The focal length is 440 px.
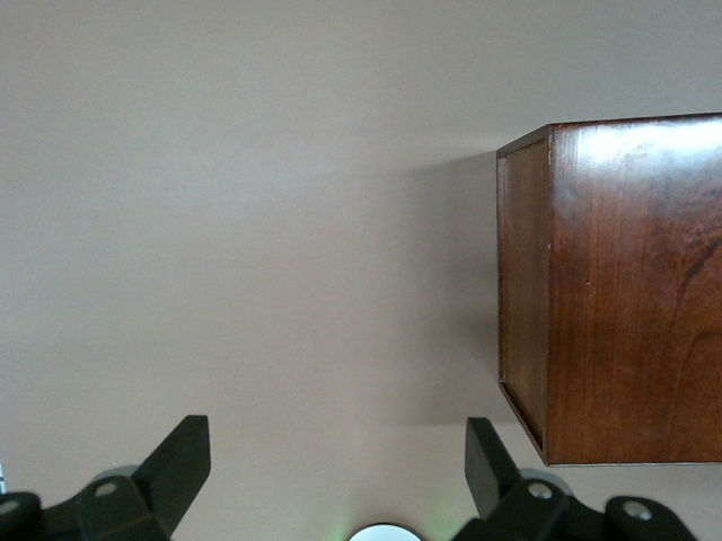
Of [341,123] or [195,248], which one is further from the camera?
[195,248]

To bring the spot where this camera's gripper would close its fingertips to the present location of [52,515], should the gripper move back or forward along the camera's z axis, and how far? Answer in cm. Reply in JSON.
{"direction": "back", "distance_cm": 6.2}

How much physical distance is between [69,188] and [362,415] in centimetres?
56.5

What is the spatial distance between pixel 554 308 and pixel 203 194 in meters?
0.500

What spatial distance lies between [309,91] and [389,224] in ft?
0.714

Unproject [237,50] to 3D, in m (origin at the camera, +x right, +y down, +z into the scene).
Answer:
(-0.178, -0.316, 0.608)

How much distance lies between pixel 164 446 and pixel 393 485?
652 mm

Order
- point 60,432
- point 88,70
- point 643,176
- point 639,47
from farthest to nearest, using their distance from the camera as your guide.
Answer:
point 60,432 → point 88,70 → point 639,47 → point 643,176

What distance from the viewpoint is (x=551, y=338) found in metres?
0.431

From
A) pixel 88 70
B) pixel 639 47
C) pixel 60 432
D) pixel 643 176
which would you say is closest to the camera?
pixel 643 176

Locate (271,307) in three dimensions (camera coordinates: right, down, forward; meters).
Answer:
(-0.142, 0.048, 0.665)

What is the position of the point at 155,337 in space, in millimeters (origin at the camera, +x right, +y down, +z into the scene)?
(-329, 98, 684)

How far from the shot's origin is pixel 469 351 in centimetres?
65.3

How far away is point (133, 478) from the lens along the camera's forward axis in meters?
0.115

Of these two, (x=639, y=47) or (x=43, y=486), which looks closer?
(x=639, y=47)

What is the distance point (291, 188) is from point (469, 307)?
12.31 inches

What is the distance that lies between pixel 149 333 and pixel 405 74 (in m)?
0.545

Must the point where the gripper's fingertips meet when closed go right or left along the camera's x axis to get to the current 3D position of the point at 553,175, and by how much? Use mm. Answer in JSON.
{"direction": "right", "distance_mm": 187}

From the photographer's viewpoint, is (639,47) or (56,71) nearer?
(639,47)

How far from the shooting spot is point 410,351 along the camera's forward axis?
26.01 inches

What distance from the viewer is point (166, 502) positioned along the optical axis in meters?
0.120

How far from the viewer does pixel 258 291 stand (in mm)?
662

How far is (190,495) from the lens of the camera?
0.132 metres

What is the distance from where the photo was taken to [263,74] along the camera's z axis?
2.006ft

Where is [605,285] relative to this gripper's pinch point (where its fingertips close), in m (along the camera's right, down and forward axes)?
(0.242, -0.052, 0.254)

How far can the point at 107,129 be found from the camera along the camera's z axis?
2.090 feet

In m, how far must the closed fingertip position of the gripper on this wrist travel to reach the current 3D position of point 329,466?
0.592
